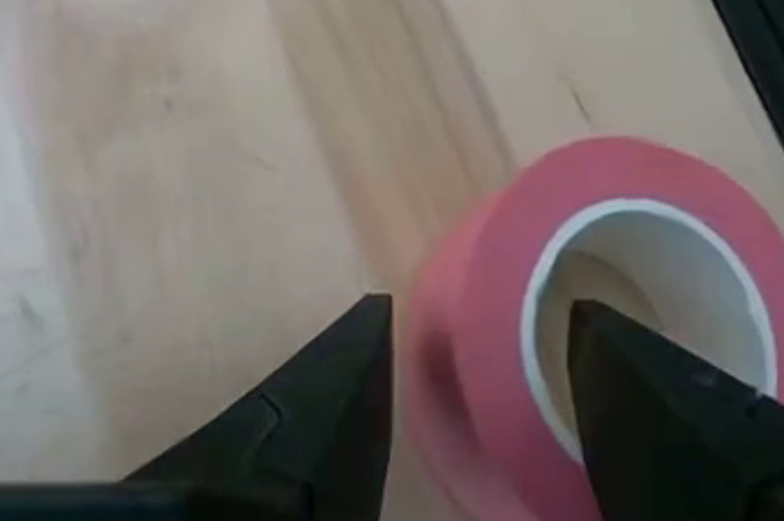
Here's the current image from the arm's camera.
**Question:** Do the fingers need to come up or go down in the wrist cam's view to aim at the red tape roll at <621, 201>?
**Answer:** up

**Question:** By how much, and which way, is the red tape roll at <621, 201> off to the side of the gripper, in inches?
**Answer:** right by 0.7 inches

